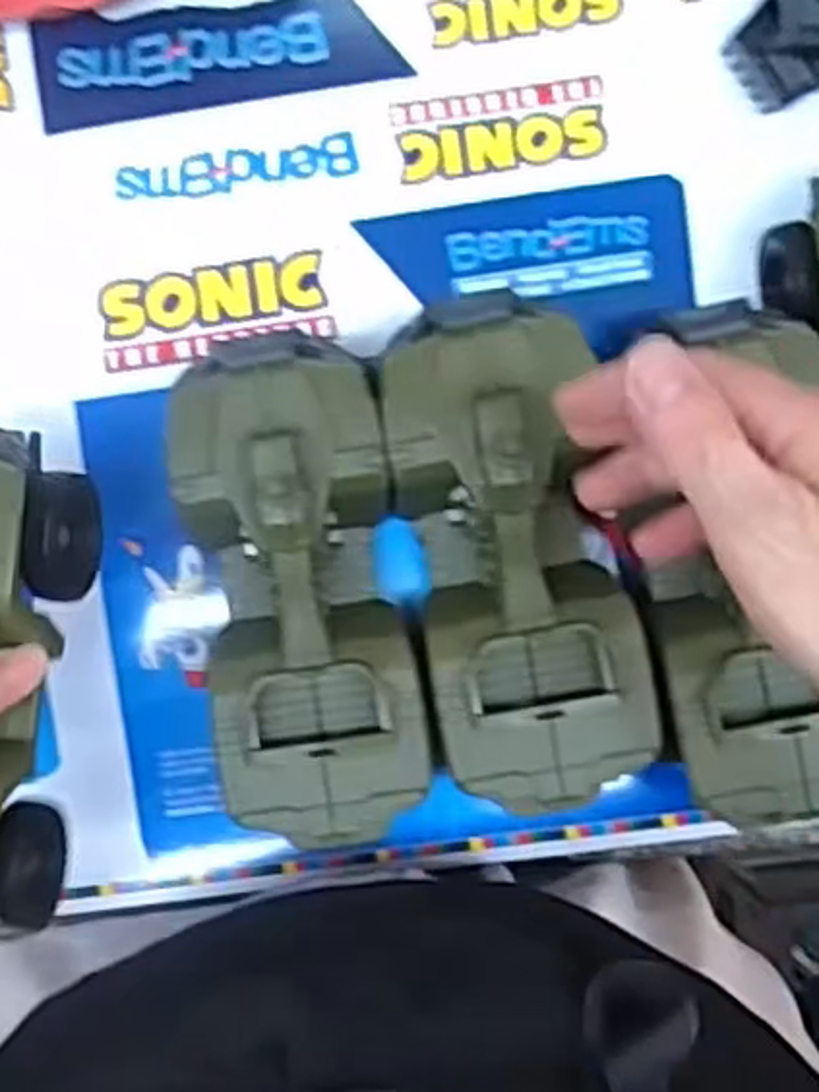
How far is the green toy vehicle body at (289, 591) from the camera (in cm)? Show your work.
Edges: (256, 335), (339, 848)
Real size ≈ 20.1 cm
Size in the image = √((339 - 256)² + (848 - 335)²) = 520 px
Focal length ≈ 1190 px
Depth = focal length · real size / size in the image = 1190 · 20.1 / 520 = 46.0 cm
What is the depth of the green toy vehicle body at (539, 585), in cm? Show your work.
Edges: (469, 297), (566, 813)
Real size ≈ 20.1 cm
Size in the image = √((566 - 469)² + (813 - 297)²) = 525 px
Depth = focal length · real size / size in the image = 1190 · 20.1 / 525 = 45.6 cm
